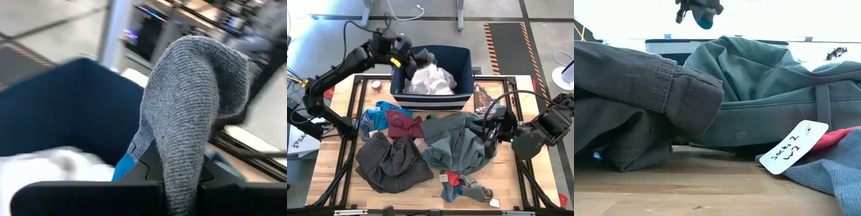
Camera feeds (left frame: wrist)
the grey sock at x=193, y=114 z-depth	6.9cm
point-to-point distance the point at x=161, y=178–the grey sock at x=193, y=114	2.5cm
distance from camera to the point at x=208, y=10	189.8cm
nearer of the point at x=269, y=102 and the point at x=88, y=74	the point at x=88, y=74
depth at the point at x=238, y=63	7.4cm
